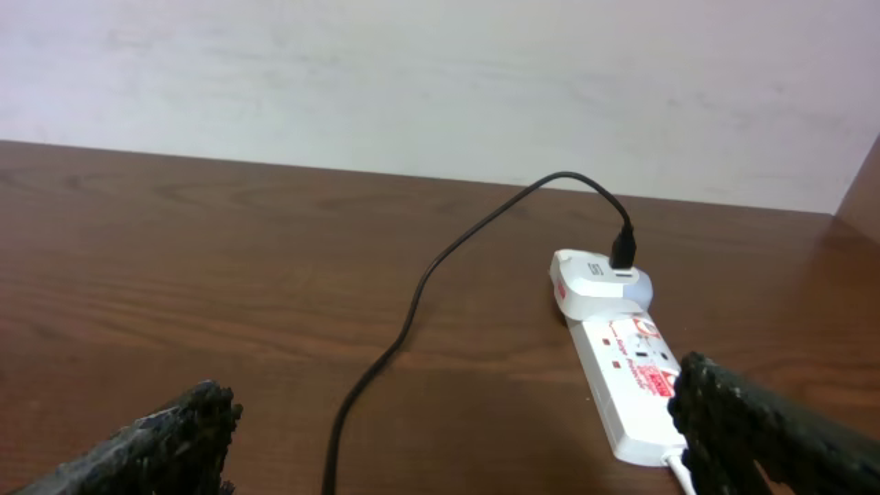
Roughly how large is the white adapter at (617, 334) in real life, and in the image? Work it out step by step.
True size ≈ 15.6 cm
Opposite edges: (590, 253), (663, 465)
Size in pixels = √((663 − 590)² + (465 − 253)²) = 224 px
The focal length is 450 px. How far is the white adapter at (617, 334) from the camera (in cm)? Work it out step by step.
Distance from the camera = focal length × true size ÷ size in pixels = 450 × 15.6 ÷ 224 = 31.3 cm
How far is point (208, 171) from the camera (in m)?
0.583
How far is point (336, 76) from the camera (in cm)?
56.1
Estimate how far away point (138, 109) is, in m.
0.588
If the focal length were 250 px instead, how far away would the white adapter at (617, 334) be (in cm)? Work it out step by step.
Distance from the camera = focal length × true size ÷ size in pixels = 250 × 15.6 ÷ 224 = 17.4 cm
